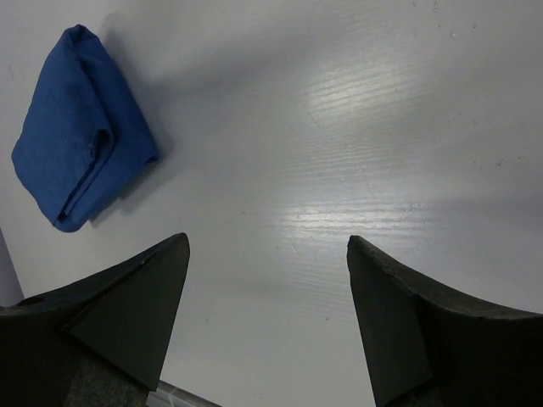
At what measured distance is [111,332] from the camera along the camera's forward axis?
0.271 feet

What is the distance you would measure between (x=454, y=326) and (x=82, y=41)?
362 millimetres

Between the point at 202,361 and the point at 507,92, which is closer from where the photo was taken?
the point at 507,92

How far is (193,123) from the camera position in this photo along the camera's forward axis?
11.30 inches

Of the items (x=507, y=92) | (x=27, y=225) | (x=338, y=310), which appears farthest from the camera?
(x=27, y=225)

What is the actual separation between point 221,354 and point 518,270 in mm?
283

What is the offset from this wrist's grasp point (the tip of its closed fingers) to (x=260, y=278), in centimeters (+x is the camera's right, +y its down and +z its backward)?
(-1.0, 4.8, -13.9)

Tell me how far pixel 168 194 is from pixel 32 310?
27.3 centimetres

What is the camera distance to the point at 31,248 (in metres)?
0.581

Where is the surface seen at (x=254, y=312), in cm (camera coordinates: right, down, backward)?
(-2.1, 10.1, -30.3)

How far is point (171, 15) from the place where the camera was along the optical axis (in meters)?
0.271

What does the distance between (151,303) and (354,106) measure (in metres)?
0.163

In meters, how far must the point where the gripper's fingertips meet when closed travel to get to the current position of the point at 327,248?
0.104

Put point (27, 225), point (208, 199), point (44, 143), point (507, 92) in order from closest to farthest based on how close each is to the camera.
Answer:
point (507, 92), point (208, 199), point (44, 143), point (27, 225)

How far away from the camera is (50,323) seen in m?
0.061

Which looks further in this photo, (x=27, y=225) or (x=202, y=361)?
(x=27, y=225)

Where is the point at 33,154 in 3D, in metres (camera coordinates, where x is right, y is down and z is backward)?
(-0.270, -0.052, -0.363)

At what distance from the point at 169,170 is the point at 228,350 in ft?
0.625

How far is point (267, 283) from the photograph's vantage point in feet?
0.935

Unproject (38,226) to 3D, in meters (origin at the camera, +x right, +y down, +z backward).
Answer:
(-0.393, 0.041, -0.541)

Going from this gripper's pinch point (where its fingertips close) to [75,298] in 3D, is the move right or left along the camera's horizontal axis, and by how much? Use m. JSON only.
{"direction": "left", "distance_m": 0.042}

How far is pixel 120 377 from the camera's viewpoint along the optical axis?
8.7cm

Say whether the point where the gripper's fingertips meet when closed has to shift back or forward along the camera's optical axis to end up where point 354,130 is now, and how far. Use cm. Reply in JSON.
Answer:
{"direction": "forward", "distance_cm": 6.2}

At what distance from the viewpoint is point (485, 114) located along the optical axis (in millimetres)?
171

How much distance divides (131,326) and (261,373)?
10.33 inches

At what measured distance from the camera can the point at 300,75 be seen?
8.73 inches

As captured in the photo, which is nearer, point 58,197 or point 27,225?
point 58,197
